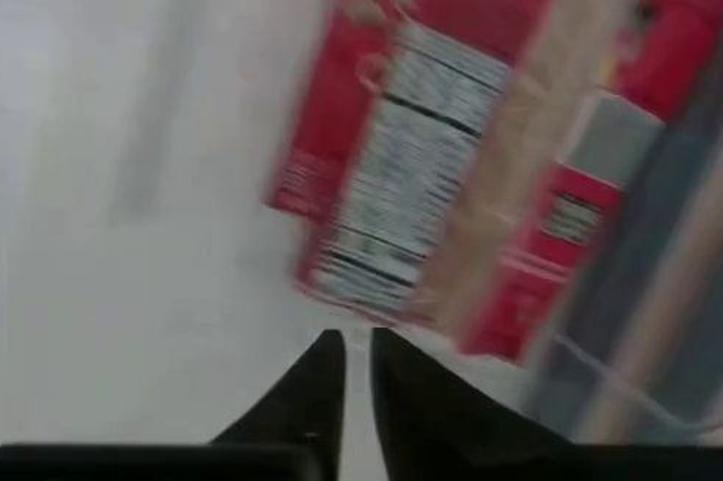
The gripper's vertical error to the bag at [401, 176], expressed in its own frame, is 2.4cm up.
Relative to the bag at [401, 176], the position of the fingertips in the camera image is lower.
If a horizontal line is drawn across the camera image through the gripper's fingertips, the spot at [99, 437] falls below it.
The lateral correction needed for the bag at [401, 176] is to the right.
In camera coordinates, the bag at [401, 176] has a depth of 18.4cm.
